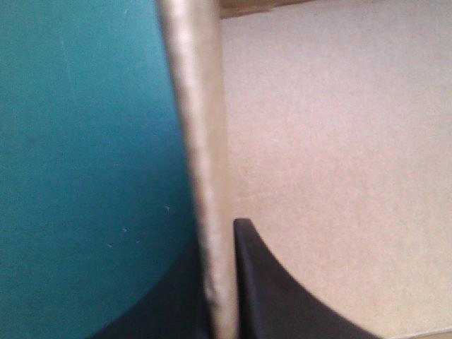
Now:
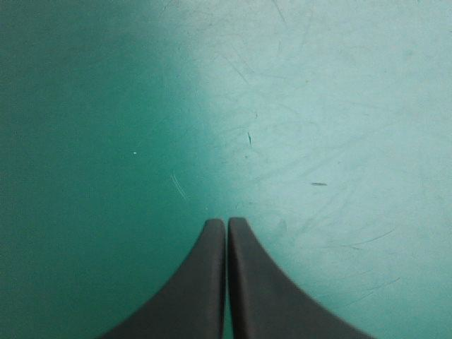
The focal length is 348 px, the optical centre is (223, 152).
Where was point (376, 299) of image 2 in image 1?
out of view
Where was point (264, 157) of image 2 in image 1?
out of view
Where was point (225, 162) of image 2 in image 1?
out of view
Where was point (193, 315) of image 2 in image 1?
on the gripper
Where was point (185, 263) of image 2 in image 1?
on the gripper
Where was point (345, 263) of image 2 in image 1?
out of view
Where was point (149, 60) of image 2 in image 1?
out of view
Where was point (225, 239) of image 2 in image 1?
on the gripper
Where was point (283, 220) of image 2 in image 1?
out of view
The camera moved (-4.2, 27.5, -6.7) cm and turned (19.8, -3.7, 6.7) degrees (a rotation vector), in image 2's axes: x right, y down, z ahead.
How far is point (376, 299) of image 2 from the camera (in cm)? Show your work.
In image 1: out of view, so can't triangulate
Estimated depth ≈ 18.6 cm
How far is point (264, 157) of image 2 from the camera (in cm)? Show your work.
In image 1: out of view, so can't triangulate
Estimated depth ≈ 21.1 cm
